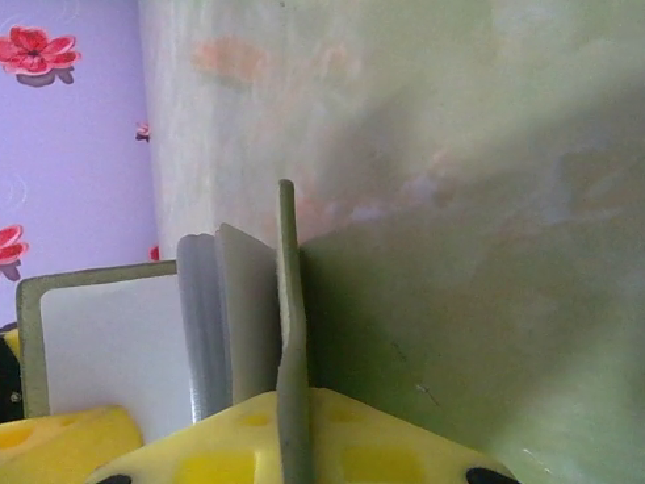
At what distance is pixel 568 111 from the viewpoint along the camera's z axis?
0.068 m

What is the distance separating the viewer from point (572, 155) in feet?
0.222

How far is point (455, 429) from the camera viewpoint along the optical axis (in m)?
0.097

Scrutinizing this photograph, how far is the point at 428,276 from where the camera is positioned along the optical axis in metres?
0.100

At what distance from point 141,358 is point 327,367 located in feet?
0.173

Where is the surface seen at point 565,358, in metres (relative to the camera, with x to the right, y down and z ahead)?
(0.033, 0.016, 0.072)

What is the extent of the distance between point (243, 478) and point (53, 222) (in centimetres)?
67.8

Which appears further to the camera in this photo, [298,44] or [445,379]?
[298,44]

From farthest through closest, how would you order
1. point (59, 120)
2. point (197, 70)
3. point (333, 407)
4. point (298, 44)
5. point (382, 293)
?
1. point (59, 120)
2. point (197, 70)
3. point (298, 44)
4. point (382, 293)
5. point (333, 407)

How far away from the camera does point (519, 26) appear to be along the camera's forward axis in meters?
0.073

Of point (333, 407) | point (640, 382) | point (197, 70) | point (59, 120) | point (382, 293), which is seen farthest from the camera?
point (59, 120)

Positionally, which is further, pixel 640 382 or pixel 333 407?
pixel 333 407

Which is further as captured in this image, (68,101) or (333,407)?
(68,101)

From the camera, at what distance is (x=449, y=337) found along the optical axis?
96 mm

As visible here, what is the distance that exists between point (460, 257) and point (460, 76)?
0.031m

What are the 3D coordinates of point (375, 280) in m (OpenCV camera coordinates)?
(0.012, 0.009, 0.120)

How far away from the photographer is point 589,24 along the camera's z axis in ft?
0.207

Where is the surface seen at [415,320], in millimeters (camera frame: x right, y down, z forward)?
(19, 16, 105)

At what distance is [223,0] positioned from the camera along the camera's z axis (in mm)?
226

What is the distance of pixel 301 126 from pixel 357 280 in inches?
2.09

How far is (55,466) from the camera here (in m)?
0.119

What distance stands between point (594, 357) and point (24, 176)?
28.60 inches
